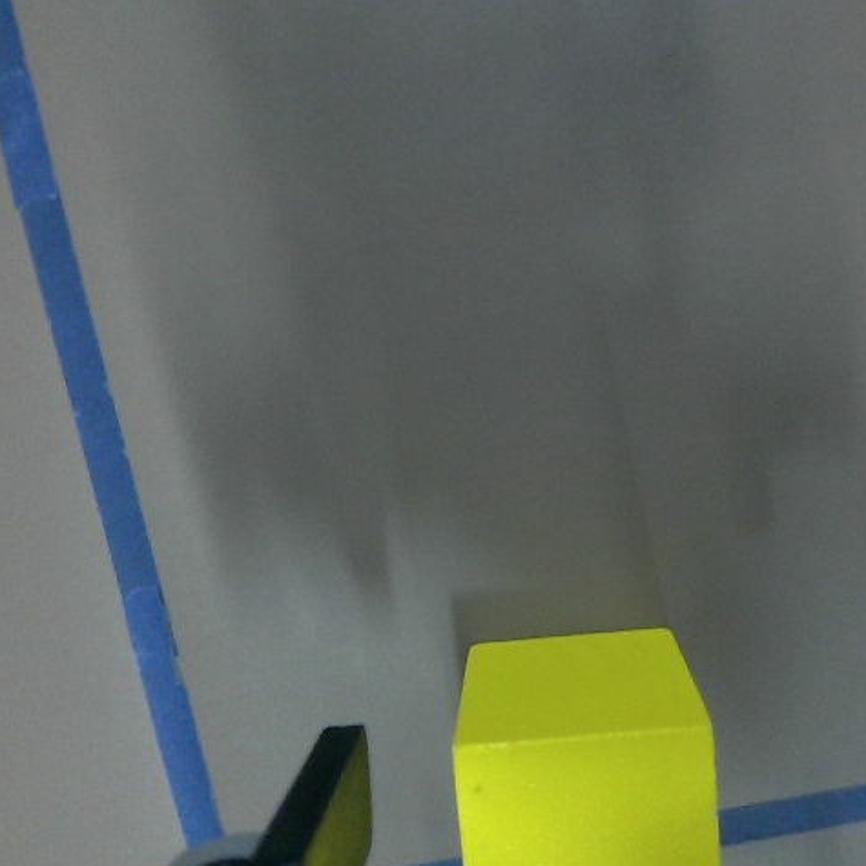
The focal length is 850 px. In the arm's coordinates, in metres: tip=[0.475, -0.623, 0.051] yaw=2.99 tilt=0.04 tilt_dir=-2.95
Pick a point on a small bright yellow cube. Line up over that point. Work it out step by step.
Small bright yellow cube: pixel (589, 755)
Spot straight below the gripper: (621, 740)
Offset right in the picture ~ -0.007 m
Offset up in the picture ~ -0.002 m
Picture right, in the arm's axes = (cos(yaw), sin(yaw)) = (cos(2.99), sin(2.99)) = (-0.989, 0.151)
Picture up, in the arm's axes = (-sin(yaw), cos(yaw)) = (-0.151, -0.989)
Move = offset right * picture right + offset up * picture up = -0.007 * (-0.989, 0.151) + (-0.002) * (-0.151, -0.989) = (0.007, 0.001) m
Target = tip + move = (0.475, -0.623) + (0.007, 0.001) = (0.482, -0.622) m
Distance to move = sqrt(0.007**2 + 0.001**2) = 0.007 m
Lined up before moving (within 0.02 m)? 0.007 < 0.02, so yes
